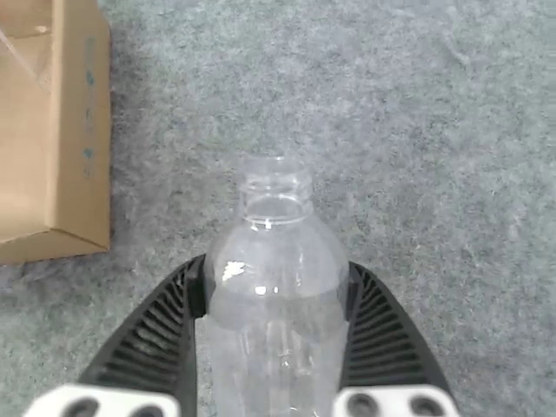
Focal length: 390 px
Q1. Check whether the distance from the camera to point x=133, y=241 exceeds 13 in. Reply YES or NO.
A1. NO.

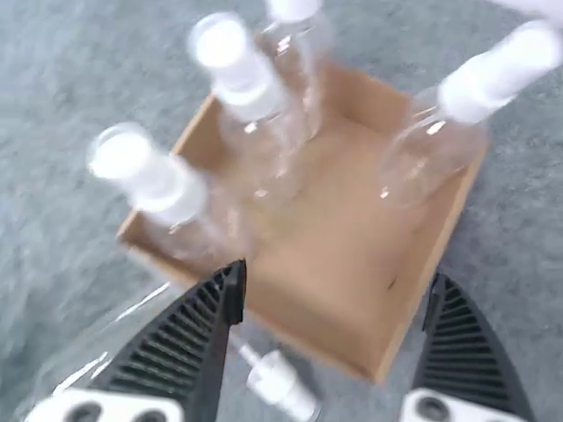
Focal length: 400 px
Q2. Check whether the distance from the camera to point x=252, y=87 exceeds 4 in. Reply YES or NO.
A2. YES.

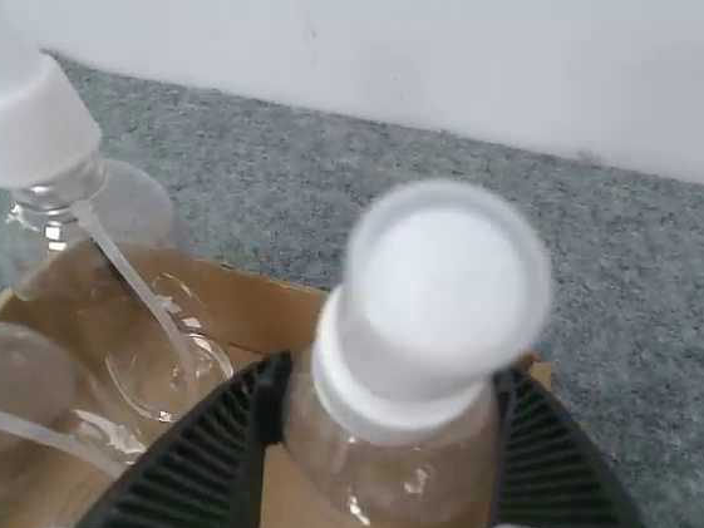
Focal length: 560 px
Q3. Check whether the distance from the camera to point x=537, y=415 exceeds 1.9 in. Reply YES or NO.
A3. YES.

